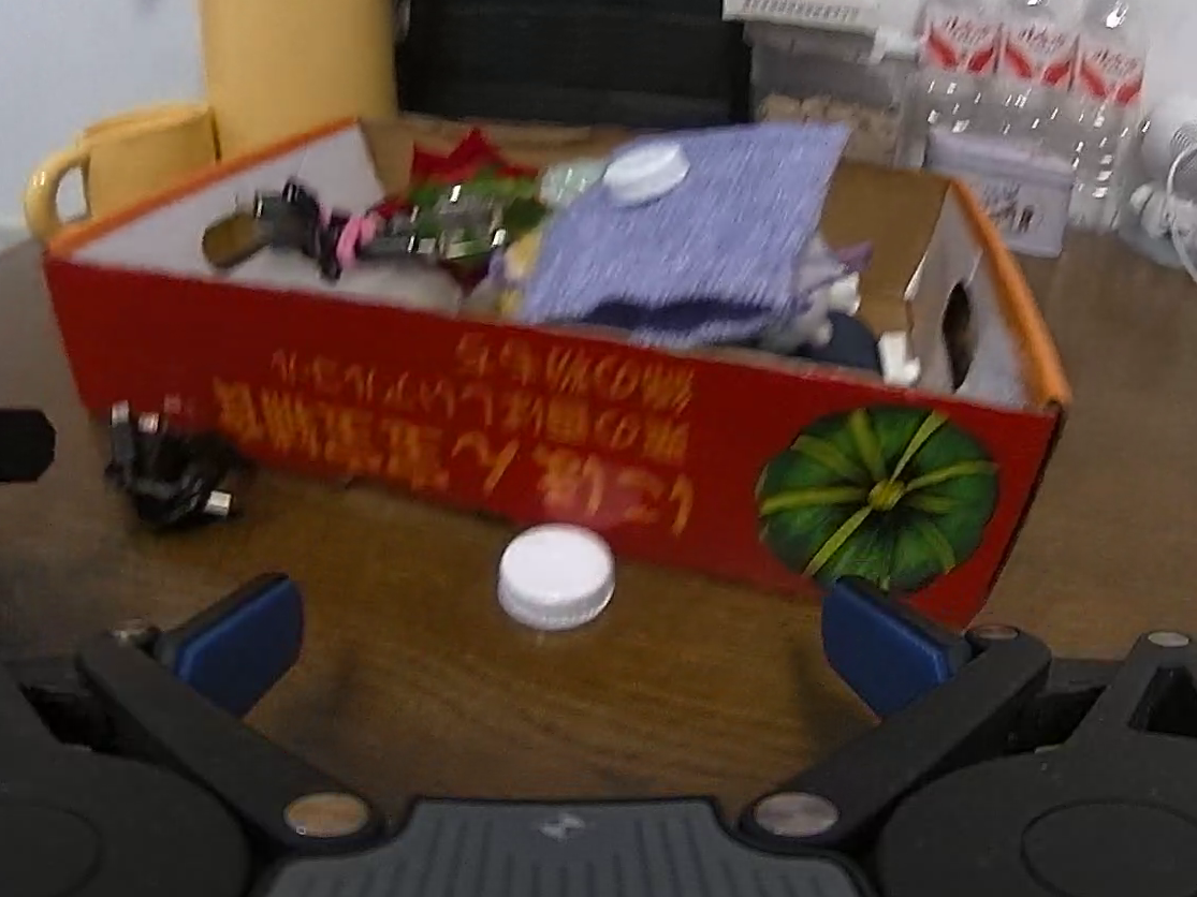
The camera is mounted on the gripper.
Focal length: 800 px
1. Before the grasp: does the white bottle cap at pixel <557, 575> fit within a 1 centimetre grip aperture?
No.
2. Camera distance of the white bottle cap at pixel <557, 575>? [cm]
Roughly 20.1 centimetres.
